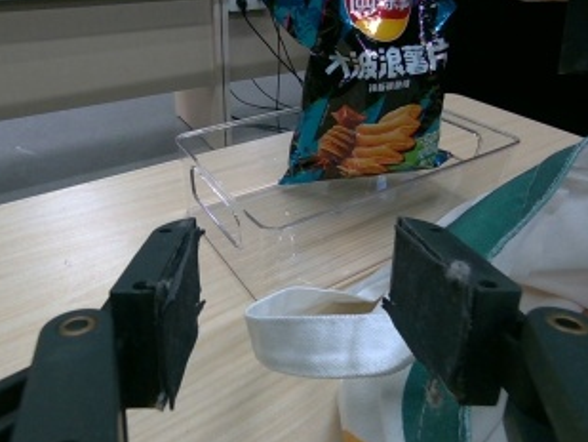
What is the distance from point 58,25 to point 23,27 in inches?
3.74

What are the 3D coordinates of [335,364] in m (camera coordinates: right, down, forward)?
(0.016, 0.055, 0.159)

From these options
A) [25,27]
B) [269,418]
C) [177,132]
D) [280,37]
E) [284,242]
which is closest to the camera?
[269,418]

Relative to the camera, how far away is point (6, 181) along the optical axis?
1.547 metres

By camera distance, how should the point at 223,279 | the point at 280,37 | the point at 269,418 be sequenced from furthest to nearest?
1. the point at 280,37
2. the point at 223,279
3. the point at 269,418

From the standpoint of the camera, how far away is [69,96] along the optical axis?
1328mm

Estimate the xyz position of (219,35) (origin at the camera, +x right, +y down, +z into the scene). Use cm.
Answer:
(-27.6, -68.7, 151.1)

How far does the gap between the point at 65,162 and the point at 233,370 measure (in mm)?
1739

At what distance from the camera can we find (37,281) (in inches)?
11.90

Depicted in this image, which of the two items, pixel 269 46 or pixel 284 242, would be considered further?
pixel 269 46

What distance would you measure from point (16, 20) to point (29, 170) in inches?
26.41

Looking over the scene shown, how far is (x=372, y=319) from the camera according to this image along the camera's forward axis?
0.158 meters

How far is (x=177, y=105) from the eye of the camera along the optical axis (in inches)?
81.99

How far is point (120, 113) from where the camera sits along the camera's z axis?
6.958 feet

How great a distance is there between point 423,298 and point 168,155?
1824 mm

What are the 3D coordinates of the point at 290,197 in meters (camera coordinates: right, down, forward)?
(-0.005, -0.024, 0.415)

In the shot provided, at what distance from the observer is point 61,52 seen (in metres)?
1.251

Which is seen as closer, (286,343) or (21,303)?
(286,343)

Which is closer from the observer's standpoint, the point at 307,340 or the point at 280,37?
the point at 307,340

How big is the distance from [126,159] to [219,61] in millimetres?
580

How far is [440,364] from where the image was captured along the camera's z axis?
8.4 centimetres

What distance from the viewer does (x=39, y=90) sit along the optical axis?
1266 mm

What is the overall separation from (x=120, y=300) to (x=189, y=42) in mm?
1596
